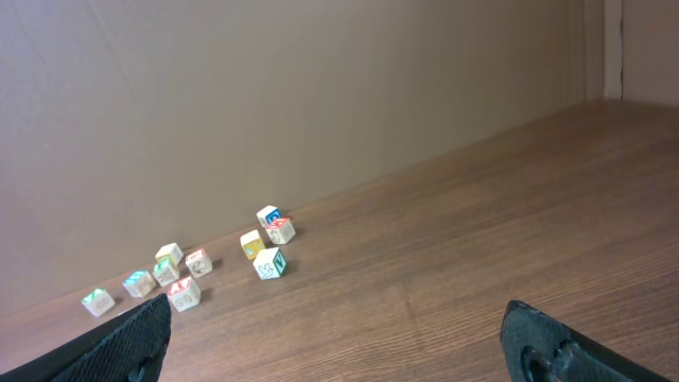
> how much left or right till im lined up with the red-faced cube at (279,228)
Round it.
Roughly 9 cm to the left for the red-faced cube at (279,228).
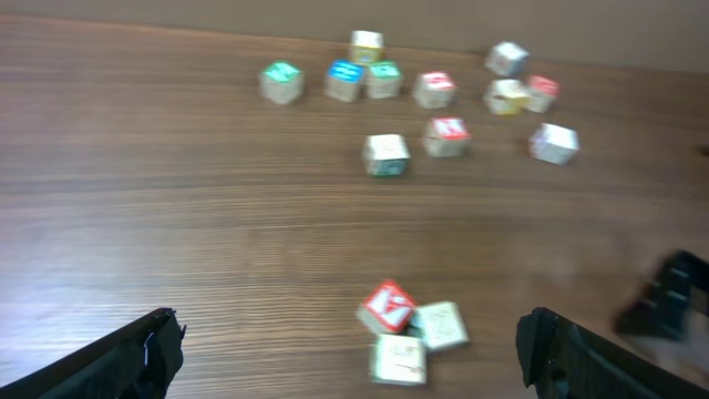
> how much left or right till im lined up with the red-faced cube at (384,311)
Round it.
Roughly 2 cm to the right for the red-faced cube at (384,311).
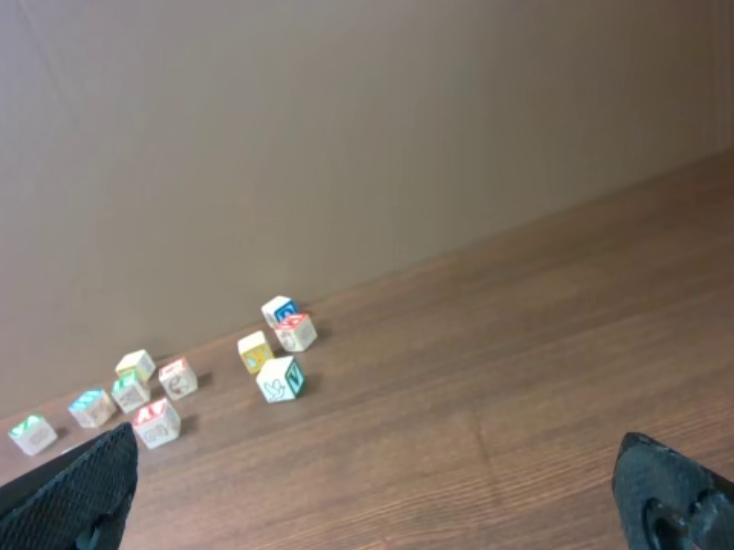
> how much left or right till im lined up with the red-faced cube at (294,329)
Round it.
Roughly 9 cm to the left for the red-faced cube at (294,329).
